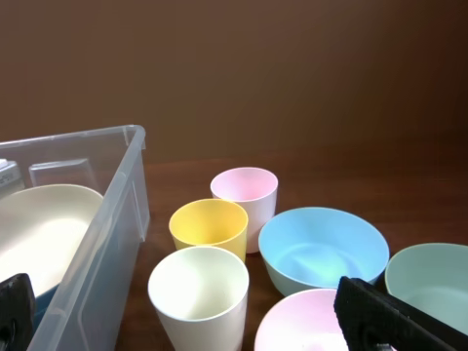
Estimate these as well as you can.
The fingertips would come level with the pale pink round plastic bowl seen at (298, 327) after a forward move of eleven centimetres.
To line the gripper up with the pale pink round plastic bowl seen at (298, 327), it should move nine centimetres right and fifteen centimetres down.
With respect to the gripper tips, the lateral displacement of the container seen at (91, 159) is fifteen centimetres left.
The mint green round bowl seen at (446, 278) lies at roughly twenty-nine centimetres from the camera.
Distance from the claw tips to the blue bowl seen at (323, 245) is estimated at thirty-one centimetres.
